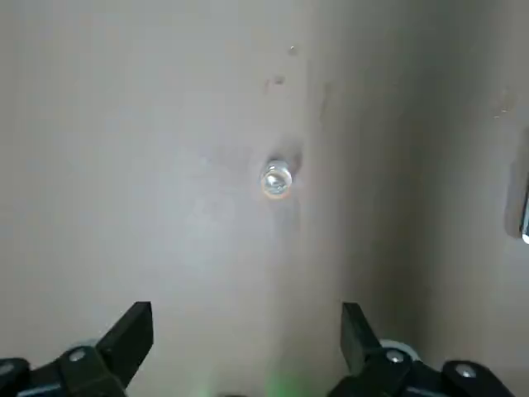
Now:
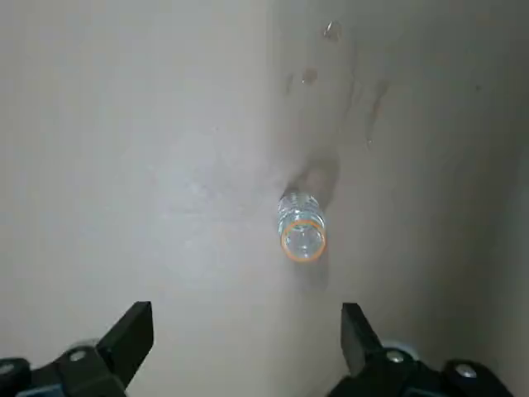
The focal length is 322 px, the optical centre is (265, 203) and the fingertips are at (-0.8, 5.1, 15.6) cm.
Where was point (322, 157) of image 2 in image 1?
[291, 136]
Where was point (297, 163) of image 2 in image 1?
[273, 141]
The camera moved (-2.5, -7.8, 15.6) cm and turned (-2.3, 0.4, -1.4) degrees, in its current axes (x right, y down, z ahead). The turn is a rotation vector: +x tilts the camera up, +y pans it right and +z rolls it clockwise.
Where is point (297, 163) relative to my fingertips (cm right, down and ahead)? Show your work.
In image 1: (273, 141)
Lens distortion: small
Corrected for the turn = (273, 141) rotated by (2.3, -0.4, 1.4) degrees = (272, 128)
Disparity in y = 128 - 163 = -35 px
Pixels from centre = 128 - 203 = -75 px
Depth = (focal length * move down - pixels from centre * move ahead) / disparity = (322 * (-7.8) - (-75) * 15.6) / (-35) = (-2511.6 - (-1170)) / (-35) = -1341.6 / (-35) = 38.3 cm
Right of the camera = (x - centre x) * depth / focal length = (297 - 265) * 38.3 / 322 = 3.8 cm
Down from the camera = (y - centre y) * depth / focal length = (163 - 203) * 38.3 / 322 = -4.8 cm
From the fingertips = (right, down, depth) - fingertips = (3.8, -4.8, 38.3) - (-0.8, 5.1, 15.6) = (4.6, -9.9, 22.7) cm
If I closed now, would that point be between the fingertips? no
